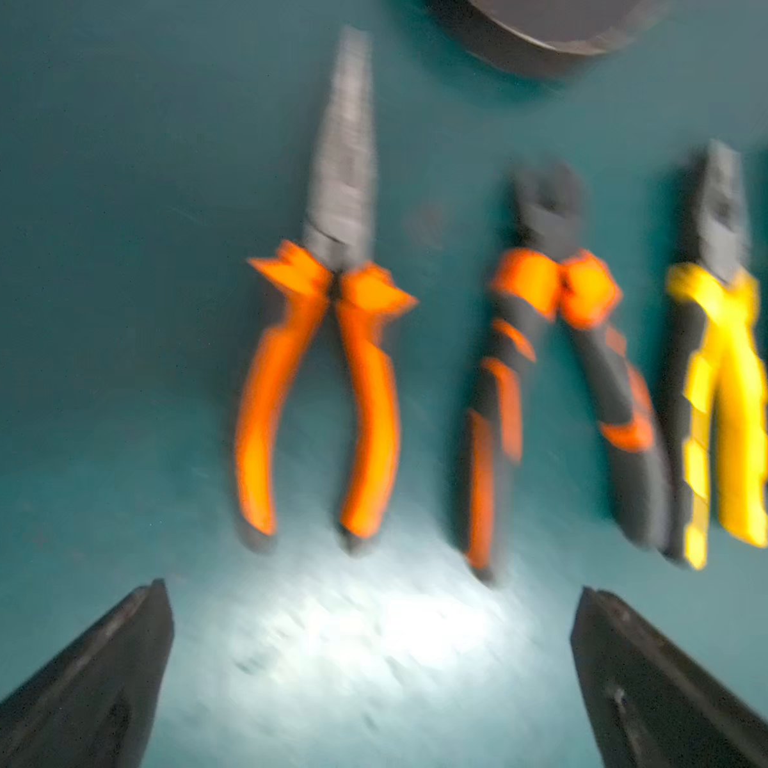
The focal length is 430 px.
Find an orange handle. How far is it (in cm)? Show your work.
Location: (374, 302)
Edges: (349, 533), (381, 268)
Apparent size = √((381 − 349)² + (533 − 268)²) = 267 px
Physical size ≈ 9.0 cm
Distance from the camera = focal length × physical size / apparent size = 430 × 9.0 / 267 = 14.5 cm
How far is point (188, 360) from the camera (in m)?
0.149
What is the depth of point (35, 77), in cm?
13.4
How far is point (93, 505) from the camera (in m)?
0.143
